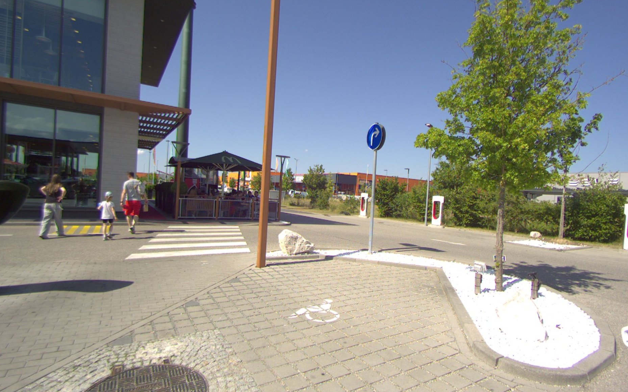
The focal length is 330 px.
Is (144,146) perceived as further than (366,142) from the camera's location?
Yes

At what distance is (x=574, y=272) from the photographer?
7.06 m

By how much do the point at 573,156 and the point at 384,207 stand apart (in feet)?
46.9

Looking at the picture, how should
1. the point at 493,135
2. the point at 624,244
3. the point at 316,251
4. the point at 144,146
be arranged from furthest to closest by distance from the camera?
the point at 144,146
the point at 624,244
the point at 316,251
the point at 493,135

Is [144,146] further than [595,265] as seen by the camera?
Yes

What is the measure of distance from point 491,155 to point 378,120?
3345 millimetres

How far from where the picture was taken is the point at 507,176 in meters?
4.76

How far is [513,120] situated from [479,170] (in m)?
1.15

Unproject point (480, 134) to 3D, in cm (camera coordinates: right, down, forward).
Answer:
(230, -82, 459)

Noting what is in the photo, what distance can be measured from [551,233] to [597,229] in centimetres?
192

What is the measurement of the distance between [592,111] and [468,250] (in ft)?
32.3

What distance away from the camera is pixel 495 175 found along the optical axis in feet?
17.9

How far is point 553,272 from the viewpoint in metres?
6.84

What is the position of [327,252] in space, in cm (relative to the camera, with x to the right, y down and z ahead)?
(30, 126, 760)

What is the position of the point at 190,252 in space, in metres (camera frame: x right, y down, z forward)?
(-2.65, 1.18, 7.15)

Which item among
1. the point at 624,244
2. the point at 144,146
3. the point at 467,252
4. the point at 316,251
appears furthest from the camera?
the point at 144,146

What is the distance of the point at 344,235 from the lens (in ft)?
36.1

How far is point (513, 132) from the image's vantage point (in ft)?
15.4

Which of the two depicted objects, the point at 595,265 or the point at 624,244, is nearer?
the point at 595,265

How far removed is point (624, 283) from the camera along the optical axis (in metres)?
6.23

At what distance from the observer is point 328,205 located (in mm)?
34255

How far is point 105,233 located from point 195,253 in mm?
3025

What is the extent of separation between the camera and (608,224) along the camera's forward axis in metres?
14.9
